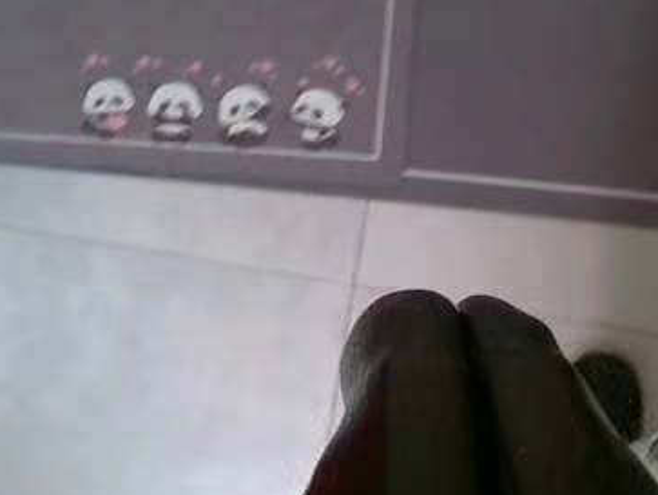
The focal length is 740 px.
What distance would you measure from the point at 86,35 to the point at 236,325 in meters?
0.31

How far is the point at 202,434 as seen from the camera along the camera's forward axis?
0.69 meters

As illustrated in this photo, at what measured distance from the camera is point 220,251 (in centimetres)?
69.5

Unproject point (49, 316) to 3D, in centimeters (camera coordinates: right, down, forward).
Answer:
(-26.7, 6.7, 73.4)

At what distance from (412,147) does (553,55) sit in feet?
0.48

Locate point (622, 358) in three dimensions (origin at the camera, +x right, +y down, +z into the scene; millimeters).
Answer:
(252, 95, 608)

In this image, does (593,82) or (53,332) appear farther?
(53,332)

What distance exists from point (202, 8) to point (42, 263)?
11.28 inches

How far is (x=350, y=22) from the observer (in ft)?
2.20

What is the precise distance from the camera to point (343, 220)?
0.67 metres

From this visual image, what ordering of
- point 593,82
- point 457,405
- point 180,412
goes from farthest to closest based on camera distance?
point 180,412
point 593,82
point 457,405

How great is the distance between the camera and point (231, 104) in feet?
2.28

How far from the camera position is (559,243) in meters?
0.62

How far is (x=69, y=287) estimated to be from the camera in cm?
73.0

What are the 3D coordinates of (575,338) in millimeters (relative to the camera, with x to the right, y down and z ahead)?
(213, 78, 618)

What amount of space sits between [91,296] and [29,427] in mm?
143

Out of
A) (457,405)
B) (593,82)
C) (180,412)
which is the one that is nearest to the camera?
(457,405)

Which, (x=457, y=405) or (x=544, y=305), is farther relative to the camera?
(x=544, y=305)

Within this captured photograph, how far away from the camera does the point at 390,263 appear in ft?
2.16

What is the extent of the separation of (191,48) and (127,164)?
0.404 ft

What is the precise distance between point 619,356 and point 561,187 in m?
0.15

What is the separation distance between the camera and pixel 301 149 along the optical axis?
2.221 feet

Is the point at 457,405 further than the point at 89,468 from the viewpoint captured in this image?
No
